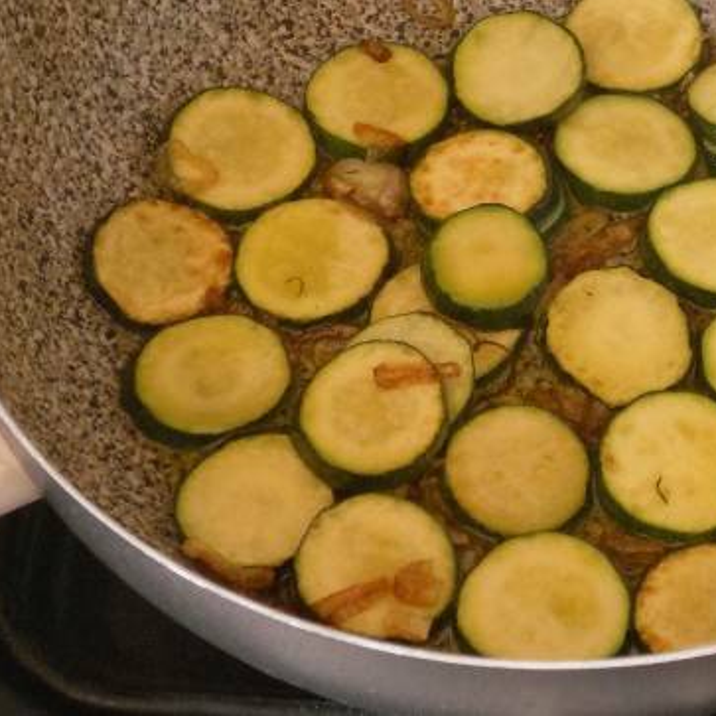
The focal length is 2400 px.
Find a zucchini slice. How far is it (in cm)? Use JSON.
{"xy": [545, 602], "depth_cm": 52.9}
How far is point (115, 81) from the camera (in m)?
0.608
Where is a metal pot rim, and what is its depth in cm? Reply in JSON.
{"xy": [436, 655], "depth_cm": 46.0}
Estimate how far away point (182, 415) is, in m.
0.566
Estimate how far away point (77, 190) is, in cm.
59.3
